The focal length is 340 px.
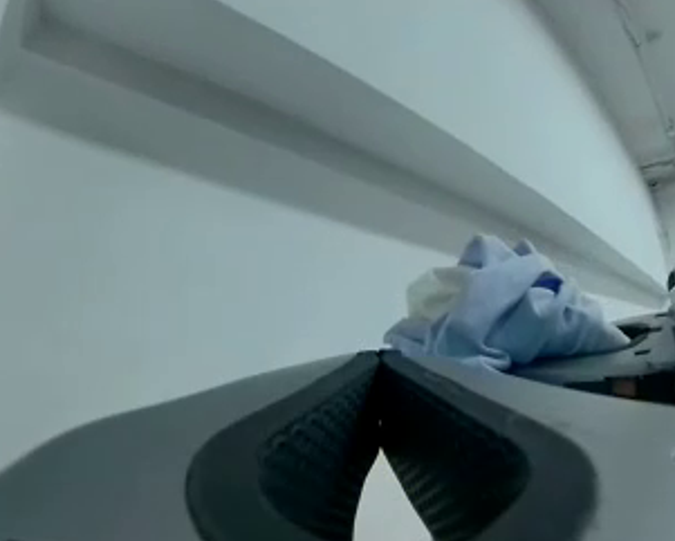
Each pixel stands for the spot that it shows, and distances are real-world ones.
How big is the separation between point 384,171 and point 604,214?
1088mm

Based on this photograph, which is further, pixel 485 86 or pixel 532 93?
pixel 532 93

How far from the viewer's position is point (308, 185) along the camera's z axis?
0.515 meters

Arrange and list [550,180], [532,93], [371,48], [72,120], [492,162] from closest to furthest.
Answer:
[72,120], [371,48], [492,162], [550,180], [532,93]

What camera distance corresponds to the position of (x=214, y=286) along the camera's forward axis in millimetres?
419

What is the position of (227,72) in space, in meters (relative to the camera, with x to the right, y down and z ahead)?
(-0.158, -0.264, 0.404)

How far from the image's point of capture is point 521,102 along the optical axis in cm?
75.1

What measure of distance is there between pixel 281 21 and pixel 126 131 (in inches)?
9.31

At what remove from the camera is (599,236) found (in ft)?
3.262

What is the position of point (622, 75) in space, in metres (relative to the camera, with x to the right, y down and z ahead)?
(2.207, -1.402, 1.789)

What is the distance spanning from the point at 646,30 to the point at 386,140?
279.7 centimetres

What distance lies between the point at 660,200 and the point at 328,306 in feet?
16.233

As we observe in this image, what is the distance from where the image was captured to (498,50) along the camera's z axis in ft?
2.435

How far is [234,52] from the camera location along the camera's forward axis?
364 mm

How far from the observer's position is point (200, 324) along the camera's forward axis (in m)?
0.406

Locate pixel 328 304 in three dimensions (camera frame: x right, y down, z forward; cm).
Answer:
(-1.3, 5.0, 51.2)

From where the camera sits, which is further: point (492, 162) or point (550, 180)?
point (550, 180)

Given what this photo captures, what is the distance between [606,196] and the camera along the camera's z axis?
1.211 metres

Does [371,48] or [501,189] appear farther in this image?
[501,189]

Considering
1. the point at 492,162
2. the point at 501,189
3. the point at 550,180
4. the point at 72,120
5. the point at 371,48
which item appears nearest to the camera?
the point at 72,120

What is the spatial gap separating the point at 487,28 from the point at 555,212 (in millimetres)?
564

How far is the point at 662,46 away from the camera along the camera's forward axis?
1556mm

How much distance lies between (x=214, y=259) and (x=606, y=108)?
3120 mm
